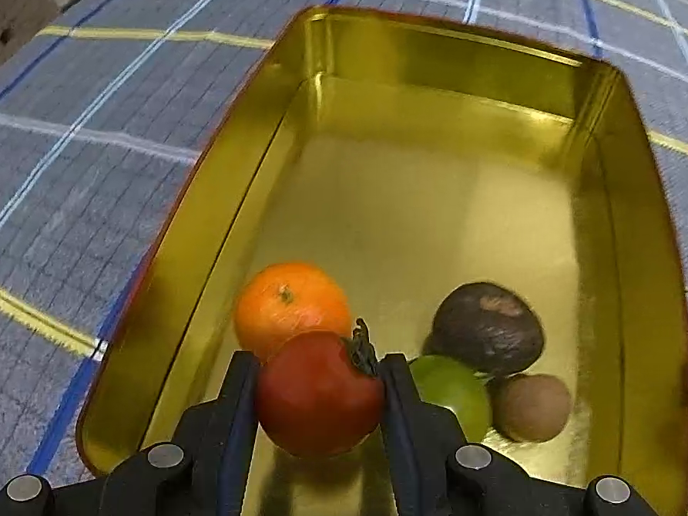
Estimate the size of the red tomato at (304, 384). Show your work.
True size ≈ 2.9 cm
Edge pixels: (276, 351), (355, 445)
Size in pixels = √((355 − 276)² + (445 − 351)²) = 123 px
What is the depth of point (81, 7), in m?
0.364
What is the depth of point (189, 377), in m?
0.167
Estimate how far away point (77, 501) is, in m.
0.067
